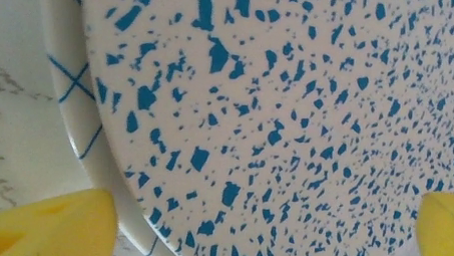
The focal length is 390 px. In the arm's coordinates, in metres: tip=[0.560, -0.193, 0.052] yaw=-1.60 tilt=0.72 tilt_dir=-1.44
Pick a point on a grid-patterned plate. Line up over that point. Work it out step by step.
Grid-patterned plate: at (60, 20)
Spot straight below the gripper: (220, 175)
Gap right in the picture ~ -0.032 m
Gap up in the picture ~ 0.048 m
Picture right, in the arm's axes = (cos(yaw), sin(yaw)) = (cos(-1.60), sin(-1.60)) = (-0.029, -1.000)
Picture up, in the arm's axes = (-sin(yaw), cos(yaw)) = (1.000, -0.029)
Move = gap right * picture right + gap up * picture up = -0.032 * (-0.029, -1.000) + 0.048 * (1.000, -0.029) = (0.049, 0.031) m
Target = tip + move = (0.560, -0.193) + (0.049, 0.031) = (0.609, -0.162) m
Distance to move = sqrt(0.049**2 + 0.031**2) = 0.058 m
Already lined up (within 0.02 m)? 0.058 >= 0.02, so no
